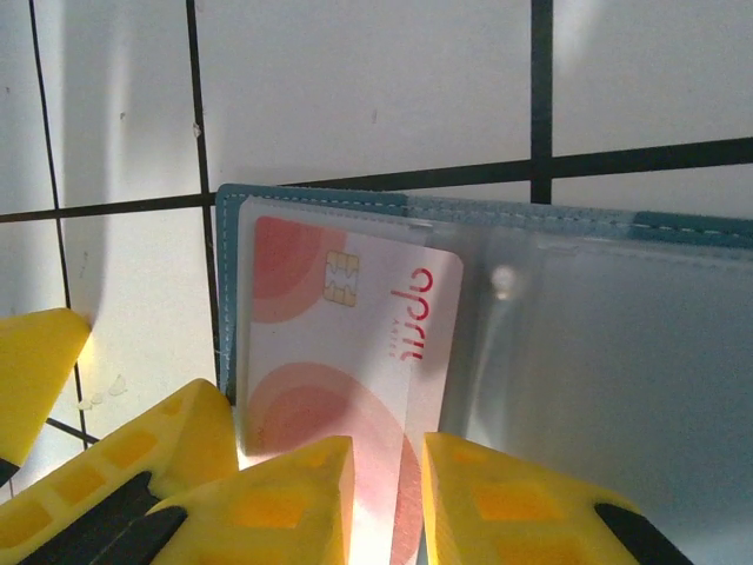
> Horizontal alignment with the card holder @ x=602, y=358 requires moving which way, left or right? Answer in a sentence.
The card holder @ x=602, y=358 is positioned to the gripper's right.
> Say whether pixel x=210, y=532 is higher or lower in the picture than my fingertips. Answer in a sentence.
Pixel x=210, y=532 is lower in the picture.
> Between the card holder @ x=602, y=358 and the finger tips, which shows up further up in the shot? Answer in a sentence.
The card holder @ x=602, y=358 is further up in the shot.
